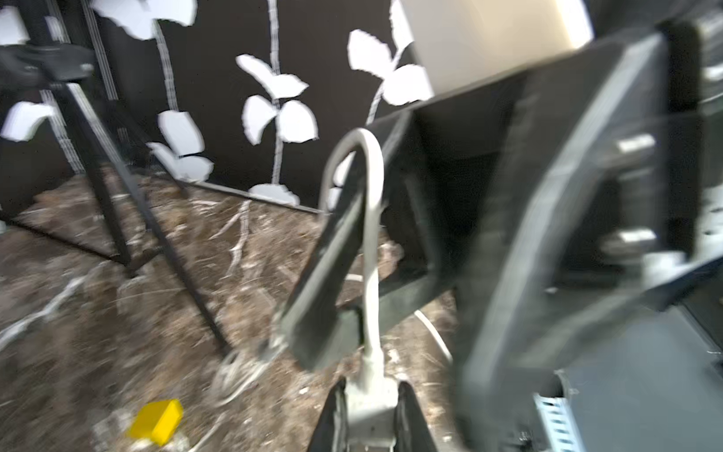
Does the gap between the lens and point (266, 178) exceed 50 cm? Write 1 for yes and 0 for no.
1
Next, the distance between point (256, 414) and point (148, 133).
~57.2 cm
the depth at point (256, 414)?
~34.1 cm
Estimate how far from the lens point (125, 351) is.
~35.9 cm
